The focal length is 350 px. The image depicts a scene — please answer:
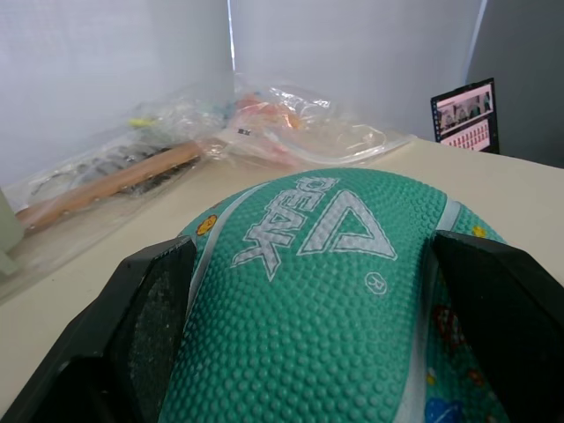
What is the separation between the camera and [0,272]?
0.290 meters

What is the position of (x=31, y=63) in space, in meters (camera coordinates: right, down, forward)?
(-0.356, -0.207, 0.487)

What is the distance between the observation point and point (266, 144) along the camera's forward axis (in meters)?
0.469

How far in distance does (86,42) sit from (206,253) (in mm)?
589

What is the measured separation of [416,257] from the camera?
0.301ft

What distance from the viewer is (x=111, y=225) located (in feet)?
1.234

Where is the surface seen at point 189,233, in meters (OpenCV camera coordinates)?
(-0.031, 0.008, 0.119)

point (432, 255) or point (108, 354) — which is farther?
point (432, 255)

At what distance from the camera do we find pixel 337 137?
51.4 centimetres

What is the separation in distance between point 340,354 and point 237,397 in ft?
0.072

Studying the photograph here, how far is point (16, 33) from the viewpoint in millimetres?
466

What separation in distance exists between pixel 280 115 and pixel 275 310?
0.483m

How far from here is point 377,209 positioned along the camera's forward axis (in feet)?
0.326

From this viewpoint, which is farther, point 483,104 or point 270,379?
point 483,104

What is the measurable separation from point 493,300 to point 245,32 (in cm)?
84.7

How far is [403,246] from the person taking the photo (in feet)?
0.302

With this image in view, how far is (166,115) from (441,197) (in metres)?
0.519

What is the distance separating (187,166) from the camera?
1.525 ft

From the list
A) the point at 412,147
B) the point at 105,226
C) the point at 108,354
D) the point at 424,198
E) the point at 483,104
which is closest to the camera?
the point at 108,354

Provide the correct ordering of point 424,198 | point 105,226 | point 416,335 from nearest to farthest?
1. point 416,335
2. point 424,198
3. point 105,226

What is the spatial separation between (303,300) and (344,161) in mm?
410

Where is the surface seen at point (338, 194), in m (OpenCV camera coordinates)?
(0.017, -0.004, 0.100)

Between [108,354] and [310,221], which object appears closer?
[108,354]
